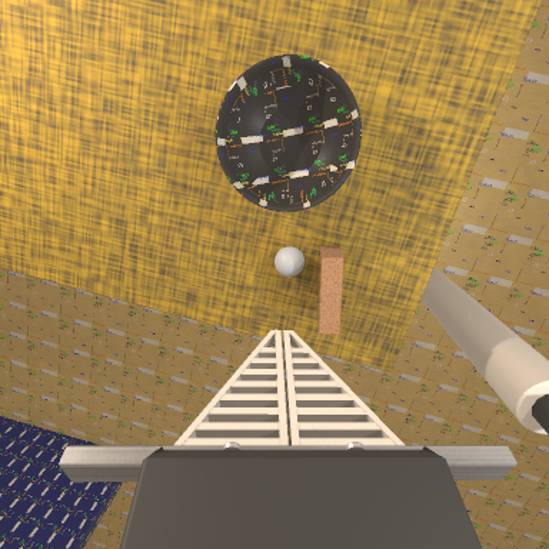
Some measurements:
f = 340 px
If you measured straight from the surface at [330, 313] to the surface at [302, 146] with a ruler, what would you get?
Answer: 21cm
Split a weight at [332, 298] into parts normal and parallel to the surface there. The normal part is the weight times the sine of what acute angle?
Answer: 90 deg
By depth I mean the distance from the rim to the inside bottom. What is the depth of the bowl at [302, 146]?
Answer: 6cm
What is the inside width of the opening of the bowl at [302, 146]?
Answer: 15cm
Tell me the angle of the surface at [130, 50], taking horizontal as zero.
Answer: 0 deg
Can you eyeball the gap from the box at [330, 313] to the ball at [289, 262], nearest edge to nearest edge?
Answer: 2cm
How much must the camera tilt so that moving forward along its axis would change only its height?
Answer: 19 deg
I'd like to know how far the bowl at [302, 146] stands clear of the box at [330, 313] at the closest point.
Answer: 6cm
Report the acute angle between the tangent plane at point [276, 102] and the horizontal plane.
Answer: 38 deg
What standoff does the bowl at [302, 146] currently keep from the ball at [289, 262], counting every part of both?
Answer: 6cm
